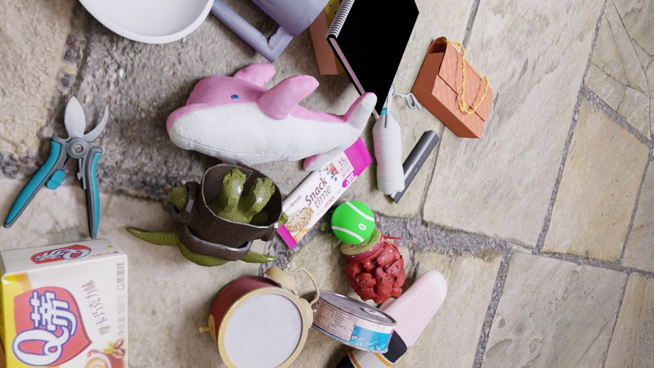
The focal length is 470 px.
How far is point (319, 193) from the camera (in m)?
0.685
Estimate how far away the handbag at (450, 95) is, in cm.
82.6
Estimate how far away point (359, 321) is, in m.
0.678
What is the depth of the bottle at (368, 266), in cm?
75.0
